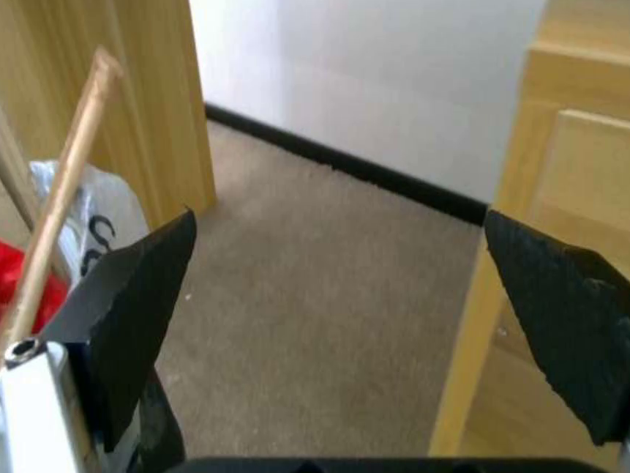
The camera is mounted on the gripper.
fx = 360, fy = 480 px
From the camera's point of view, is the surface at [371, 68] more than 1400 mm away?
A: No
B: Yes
A: No
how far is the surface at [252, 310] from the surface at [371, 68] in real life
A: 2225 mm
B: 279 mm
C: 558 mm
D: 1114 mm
C: 558 mm
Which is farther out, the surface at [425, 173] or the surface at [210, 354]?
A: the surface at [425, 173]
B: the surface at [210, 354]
A: the surface at [425, 173]
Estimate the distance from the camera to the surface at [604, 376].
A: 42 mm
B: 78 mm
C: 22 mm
B: 78 mm
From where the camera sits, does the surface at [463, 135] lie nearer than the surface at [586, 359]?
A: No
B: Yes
A: No
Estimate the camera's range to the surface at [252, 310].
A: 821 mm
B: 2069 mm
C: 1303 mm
A: 821 mm
